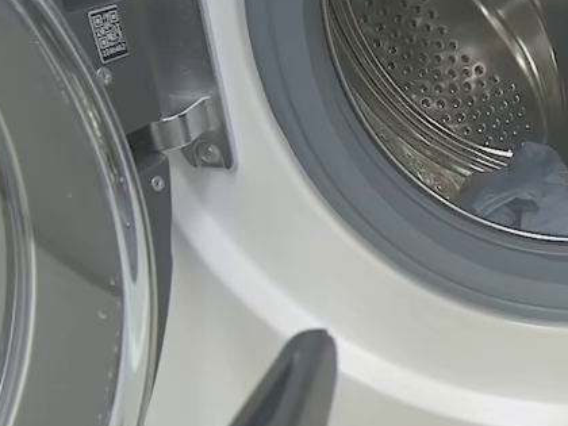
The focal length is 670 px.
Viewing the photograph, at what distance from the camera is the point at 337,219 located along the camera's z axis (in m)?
0.394

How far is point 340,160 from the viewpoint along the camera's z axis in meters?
0.371

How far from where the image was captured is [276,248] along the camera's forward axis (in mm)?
416

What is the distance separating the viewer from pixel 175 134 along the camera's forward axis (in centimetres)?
35.6

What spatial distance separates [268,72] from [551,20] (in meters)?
0.364

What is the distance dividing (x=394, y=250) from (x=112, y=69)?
173 millimetres

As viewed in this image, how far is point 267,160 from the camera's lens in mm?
385

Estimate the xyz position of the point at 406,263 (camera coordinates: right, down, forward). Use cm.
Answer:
(7.0, 2.9, 39.0)

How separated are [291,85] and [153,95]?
2.56 inches

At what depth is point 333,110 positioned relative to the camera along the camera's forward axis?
371mm

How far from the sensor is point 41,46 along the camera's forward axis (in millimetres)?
187

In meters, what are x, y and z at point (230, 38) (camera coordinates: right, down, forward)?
(-0.025, -0.087, 0.354)

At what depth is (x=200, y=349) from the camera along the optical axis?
1.485 ft

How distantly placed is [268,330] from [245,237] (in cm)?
6.0

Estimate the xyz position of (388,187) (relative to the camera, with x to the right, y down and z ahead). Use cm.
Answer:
(6.0, -1.5, 39.6)

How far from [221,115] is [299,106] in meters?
0.041

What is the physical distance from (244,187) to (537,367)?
0.210 metres

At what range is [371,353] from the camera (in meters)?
0.432
